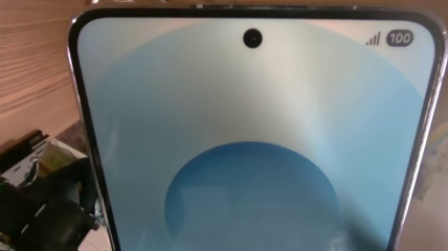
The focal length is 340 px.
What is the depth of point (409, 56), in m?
0.063
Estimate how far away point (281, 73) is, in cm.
6.5
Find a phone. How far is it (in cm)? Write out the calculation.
Pixel: (258, 106)
Edge pixels: (95, 170), (416, 170)
Size in the image = 416 − 95 = 321 px
Actual size ≈ 6.9 cm
Distance from the camera = focal length × actual size ÷ size in the image = 340 × 6.9 ÷ 321 = 7.3 cm
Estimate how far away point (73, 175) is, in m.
1.599
